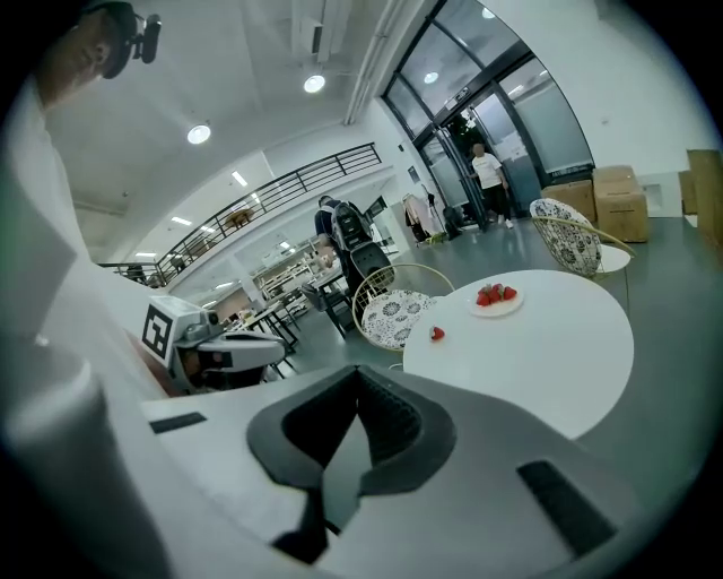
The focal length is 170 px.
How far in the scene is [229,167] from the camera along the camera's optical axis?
3507 mm

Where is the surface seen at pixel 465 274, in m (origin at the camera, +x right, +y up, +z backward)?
(1.449, 0.162, -2.129)

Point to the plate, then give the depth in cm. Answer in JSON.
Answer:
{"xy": [494, 309], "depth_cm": 34.8}

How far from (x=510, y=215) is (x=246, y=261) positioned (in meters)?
6.324

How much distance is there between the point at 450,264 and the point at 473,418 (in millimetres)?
3053

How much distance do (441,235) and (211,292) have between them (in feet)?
20.952

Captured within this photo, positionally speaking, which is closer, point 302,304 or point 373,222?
point 302,304

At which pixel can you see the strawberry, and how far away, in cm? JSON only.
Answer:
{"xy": [437, 334], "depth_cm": 37.6}

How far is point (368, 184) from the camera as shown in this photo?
4577mm

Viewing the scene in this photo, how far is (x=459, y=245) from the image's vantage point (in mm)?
3161

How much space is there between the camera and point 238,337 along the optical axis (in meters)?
0.204

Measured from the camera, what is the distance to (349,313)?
96.10 inches

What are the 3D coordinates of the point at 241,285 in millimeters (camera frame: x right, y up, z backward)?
(-3293, 13, -4169)

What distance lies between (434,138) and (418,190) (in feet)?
4.590

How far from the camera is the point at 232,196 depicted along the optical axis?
381.2 centimetres

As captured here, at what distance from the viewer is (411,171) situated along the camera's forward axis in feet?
13.051

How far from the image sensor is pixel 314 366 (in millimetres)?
1853

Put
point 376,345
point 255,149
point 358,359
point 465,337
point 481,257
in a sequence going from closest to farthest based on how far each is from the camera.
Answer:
point 465,337 → point 376,345 → point 358,359 → point 481,257 → point 255,149

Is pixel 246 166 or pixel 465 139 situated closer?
pixel 465 139
